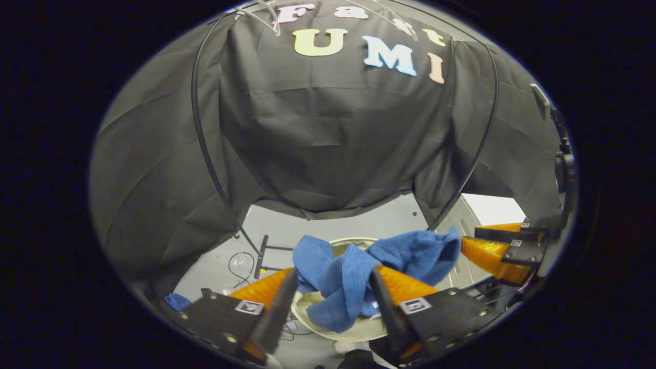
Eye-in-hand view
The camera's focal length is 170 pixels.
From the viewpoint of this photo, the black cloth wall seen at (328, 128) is 85 centimeters away.
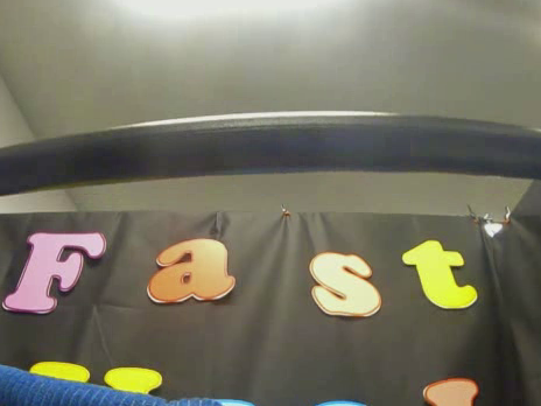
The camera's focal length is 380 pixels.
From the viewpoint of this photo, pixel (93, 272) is 95 centimeters away.
